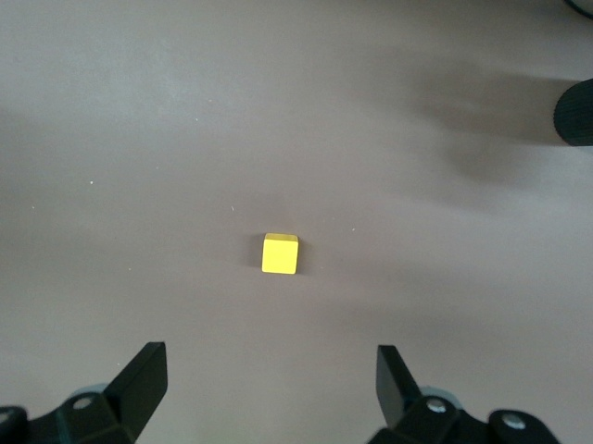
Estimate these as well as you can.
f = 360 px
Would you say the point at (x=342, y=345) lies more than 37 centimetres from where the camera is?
yes
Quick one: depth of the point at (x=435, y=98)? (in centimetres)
around 52.9 centimetres
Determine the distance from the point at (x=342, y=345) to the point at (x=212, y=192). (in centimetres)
around 32.7 centimetres
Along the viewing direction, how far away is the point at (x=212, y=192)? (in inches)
around 21.7 inches
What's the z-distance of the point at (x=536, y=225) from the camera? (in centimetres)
around 56.0 centimetres
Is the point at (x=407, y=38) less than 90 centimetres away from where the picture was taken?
yes
